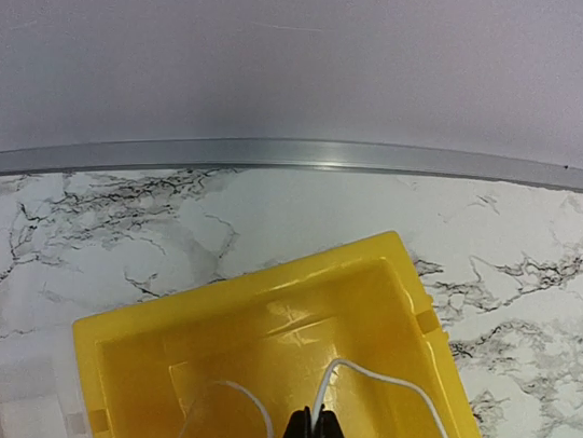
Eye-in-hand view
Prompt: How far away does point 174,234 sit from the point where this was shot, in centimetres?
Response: Roughly 21 centimetres from the viewpoint.

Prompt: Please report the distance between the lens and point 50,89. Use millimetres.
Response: Maybe 199 millimetres.

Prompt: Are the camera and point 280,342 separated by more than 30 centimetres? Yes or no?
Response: no

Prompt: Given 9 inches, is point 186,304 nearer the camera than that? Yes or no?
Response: yes

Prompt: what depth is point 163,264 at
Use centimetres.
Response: The depth is 20 centimetres.

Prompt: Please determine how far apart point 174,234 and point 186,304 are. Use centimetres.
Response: I'd say 10 centimetres.

